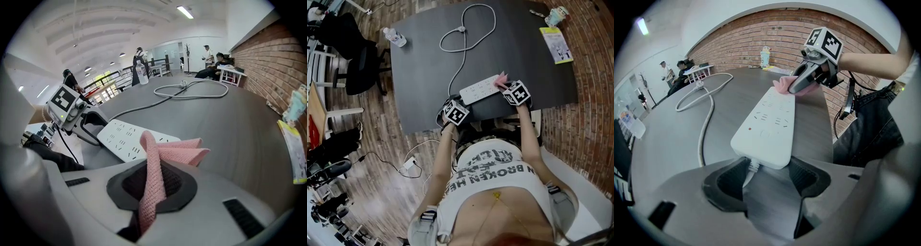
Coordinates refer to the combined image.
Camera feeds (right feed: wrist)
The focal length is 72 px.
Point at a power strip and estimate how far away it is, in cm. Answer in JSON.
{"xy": [768, 126], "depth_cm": 11.7}
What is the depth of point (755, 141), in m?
0.08
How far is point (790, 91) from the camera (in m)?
0.20
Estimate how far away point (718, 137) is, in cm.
12.4
